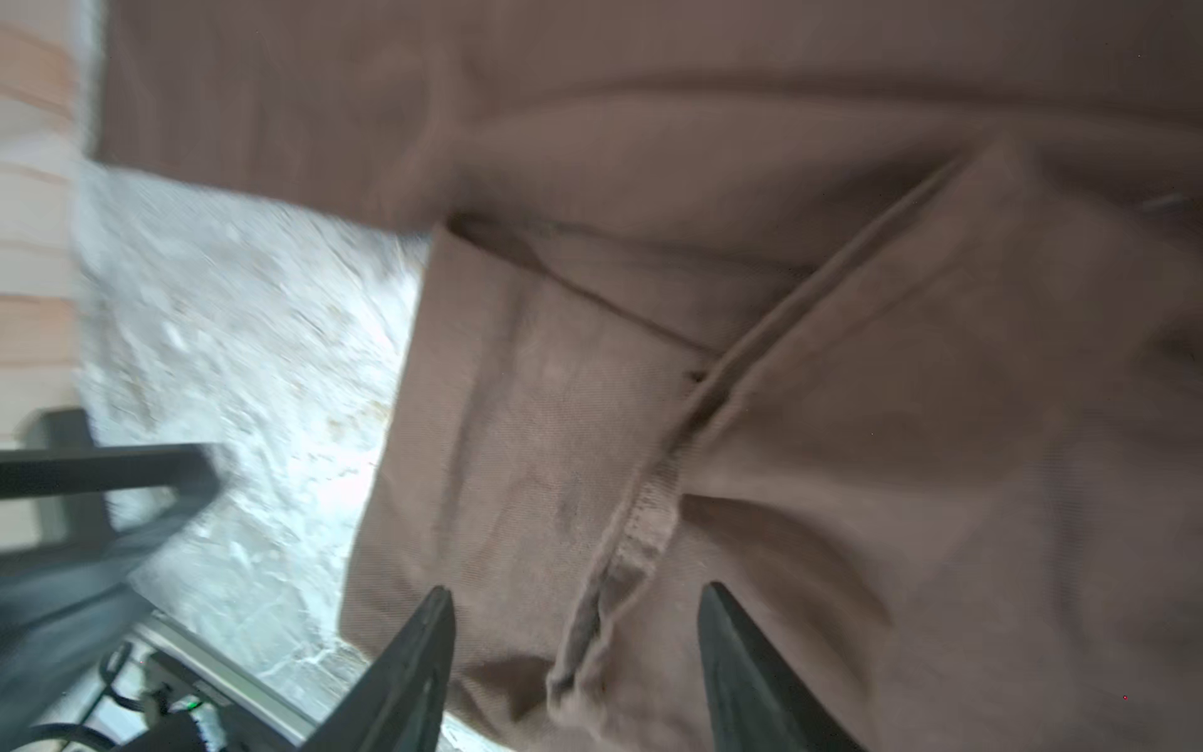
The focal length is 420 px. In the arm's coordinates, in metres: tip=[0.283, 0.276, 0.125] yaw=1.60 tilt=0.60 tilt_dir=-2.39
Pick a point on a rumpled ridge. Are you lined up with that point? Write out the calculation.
Rumpled ridge: at (636, 540)
Where the gripper would land if lowered vertically: (631, 524)
Offset right in the picture ~ 0.002 m
Offset up in the picture ~ -0.005 m
Picture right, in the arm's axes = (cos(yaw), sin(yaw)) = (cos(1.60), sin(1.60)) = (-0.029, 1.000)
Picture up, in the arm's axes = (-sin(yaw), cos(yaw)) = (-1.000, -0.029)
Move = offset right * picture right + offset up * picture up = 0.002 * (-0.029, 1.000) + (-0.005) * (-1.000, -0.029) = (0.005, 0.002) m
Target = tip + move = (0.283, 0.276) + (0.005, 0.002) = (0.288, 0.278) m
Length of the move = sqrt(0.005**2 + 0.002**2) = 0.005 m
Lined up (within 0.02 m)? 0.005 < 0.02, so yes
